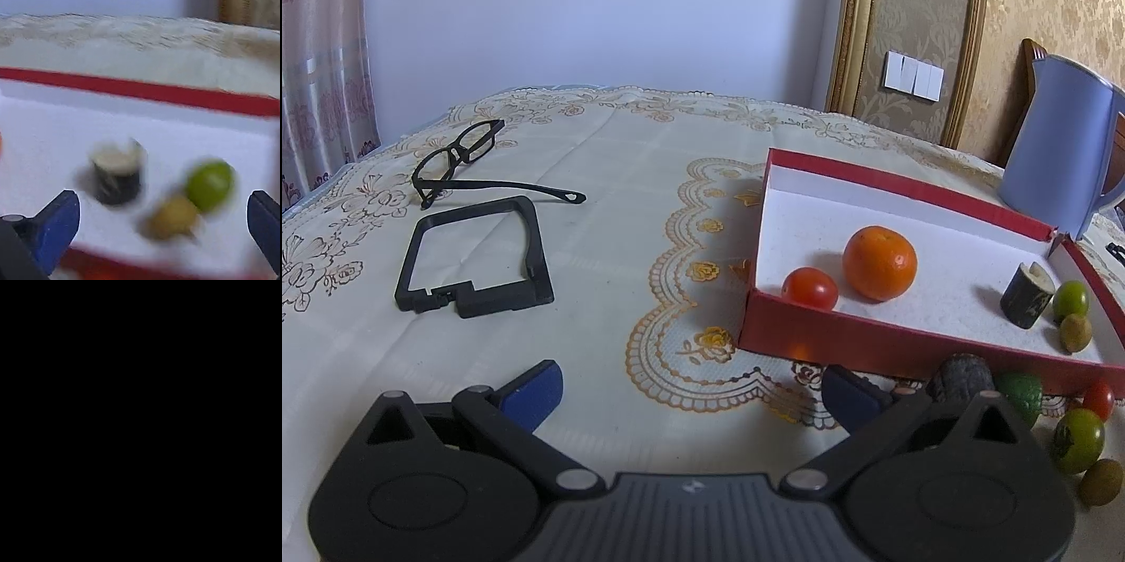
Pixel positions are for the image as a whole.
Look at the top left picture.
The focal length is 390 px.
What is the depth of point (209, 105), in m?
0.337
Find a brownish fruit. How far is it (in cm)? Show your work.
Pixel: (172, 216)
Edges: (157, 240), (191, 202)
Apparent span = sqrt((191 - 157)^2 + (240 - 202)^2) = 51 px
True span ≈ 2.9 cm
Depth = focal length * true span / apparent span = 390 * 2.9 / 51 = 22.2 cm
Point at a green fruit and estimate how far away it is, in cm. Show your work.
Pixel: (210, 185)
Edges: (195, 166), (226, 202)
Apparent span = sqrt((226 - 195)^2 + (202 - 166)^2) = 48 px
True span ≈ 3.0 cm
Depth = focal length * true span / apparent span = 390 * 3.0 / 48 = 24.4 cm
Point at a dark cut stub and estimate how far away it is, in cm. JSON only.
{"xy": [118, 173], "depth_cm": 23.7}
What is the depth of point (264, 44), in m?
0.571
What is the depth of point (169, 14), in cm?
101.0
